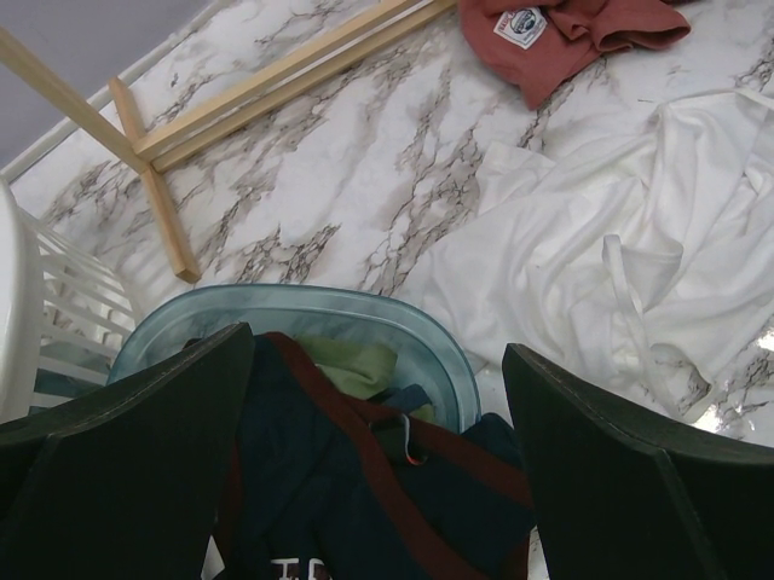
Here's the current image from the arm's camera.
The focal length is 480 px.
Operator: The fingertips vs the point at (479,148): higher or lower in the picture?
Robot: In the picture, the fingertips appear lower than the point at (479,148).
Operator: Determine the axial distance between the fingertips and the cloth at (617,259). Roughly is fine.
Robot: The forward offset of the cloth at (617,259) from the gripper's fingertips along the approach axis is 5 in.
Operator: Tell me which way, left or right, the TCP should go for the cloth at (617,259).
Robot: With respect to the fingers, the cloth at (617,259) is located on the right.
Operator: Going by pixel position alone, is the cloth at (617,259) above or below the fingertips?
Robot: In the image, the cloth at (617,259) is above the fingertips.
